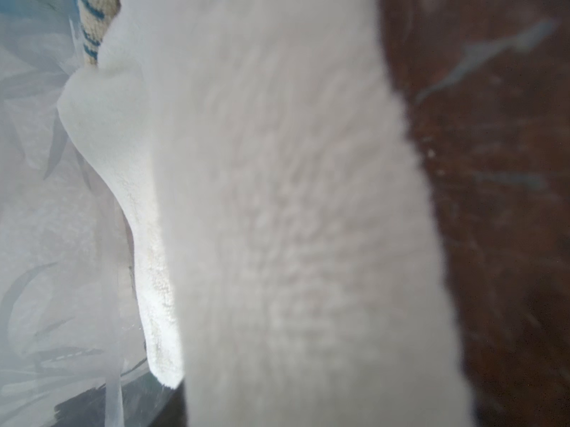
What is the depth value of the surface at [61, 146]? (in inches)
17.4 in

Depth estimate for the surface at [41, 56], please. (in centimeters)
40.5 cm

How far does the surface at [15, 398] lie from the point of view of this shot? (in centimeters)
44.2 cm

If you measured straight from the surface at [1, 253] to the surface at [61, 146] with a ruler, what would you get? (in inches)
8.3 in

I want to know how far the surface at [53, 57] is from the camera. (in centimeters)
41.4 cm

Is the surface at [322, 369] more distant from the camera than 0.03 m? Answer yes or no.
yes

